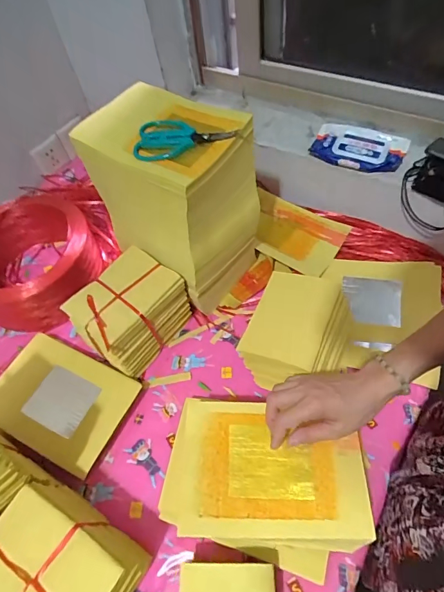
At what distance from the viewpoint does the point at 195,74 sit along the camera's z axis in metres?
0.923

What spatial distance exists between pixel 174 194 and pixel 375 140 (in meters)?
0.434

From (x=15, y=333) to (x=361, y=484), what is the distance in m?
0.672

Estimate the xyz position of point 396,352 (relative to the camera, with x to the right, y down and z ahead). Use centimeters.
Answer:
(19.7, 6.4, 43.0)

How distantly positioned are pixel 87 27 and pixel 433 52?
2.575 ft

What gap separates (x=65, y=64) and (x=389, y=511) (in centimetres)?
117.5

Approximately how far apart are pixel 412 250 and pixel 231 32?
70.2 cm

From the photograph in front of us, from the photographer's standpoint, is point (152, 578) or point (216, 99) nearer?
point (152, 578)

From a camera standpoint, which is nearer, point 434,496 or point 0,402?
point 434,496

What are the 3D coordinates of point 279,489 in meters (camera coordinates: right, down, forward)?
(0.072, 0.241, 0.476)

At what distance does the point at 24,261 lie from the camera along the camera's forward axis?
0.857 m

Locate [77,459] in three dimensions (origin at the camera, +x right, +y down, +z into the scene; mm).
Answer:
(-222, 252, 586)

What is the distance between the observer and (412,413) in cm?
59.0

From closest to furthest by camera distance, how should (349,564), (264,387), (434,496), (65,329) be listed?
(434,496) → (349,564) → (264,387) → (65,329)

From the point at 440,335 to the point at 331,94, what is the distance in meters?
0.560

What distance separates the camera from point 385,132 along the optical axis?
0.718m

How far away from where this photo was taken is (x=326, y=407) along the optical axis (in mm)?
428

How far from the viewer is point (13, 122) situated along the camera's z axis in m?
1.158

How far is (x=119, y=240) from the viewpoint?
2.501 ft

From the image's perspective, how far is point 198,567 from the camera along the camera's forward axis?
0.464 m

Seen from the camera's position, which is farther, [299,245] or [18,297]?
[299,245]

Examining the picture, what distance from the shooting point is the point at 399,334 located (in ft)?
2.213

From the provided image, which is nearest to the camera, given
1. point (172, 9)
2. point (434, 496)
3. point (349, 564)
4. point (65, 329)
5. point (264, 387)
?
point (434, 496)
